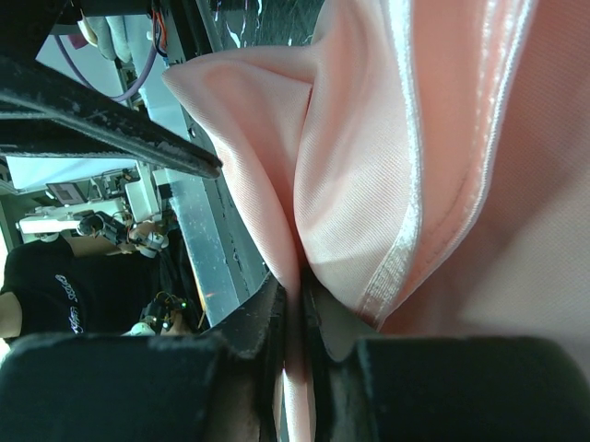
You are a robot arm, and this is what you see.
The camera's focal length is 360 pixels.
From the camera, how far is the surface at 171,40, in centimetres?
Estimated at 29.2 centimetres.
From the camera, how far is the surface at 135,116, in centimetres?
Its depth is about 8.3 centimetres.
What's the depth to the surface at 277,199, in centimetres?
It's about 11.6 centimetres away.
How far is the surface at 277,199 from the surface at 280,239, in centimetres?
roughly 1.3 centimetres
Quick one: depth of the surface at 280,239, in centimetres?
The depth is 11.5 centimetres.
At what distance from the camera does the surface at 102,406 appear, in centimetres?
The surface at 102,406 sits about 3.0 centimetres away.
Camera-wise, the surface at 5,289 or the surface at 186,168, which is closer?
Pretty sure it's the surface at 186,168.
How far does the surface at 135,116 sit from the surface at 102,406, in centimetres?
Around 7.0 centimetres, point to point.
